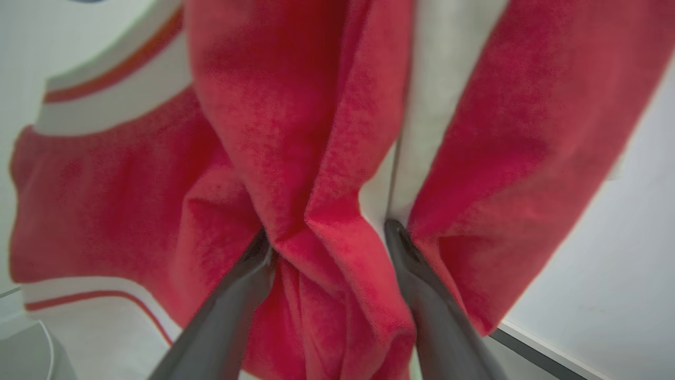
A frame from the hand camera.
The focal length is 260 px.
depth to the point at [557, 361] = 56.8 cm
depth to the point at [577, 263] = 48.9 cm
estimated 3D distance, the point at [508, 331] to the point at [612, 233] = 33.5 cm
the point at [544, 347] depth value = 58.4 cm
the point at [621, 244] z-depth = 43.1 cm
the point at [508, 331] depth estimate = 63.2 cm
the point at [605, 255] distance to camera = 45.3 cm
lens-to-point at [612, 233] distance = 43.4 cm
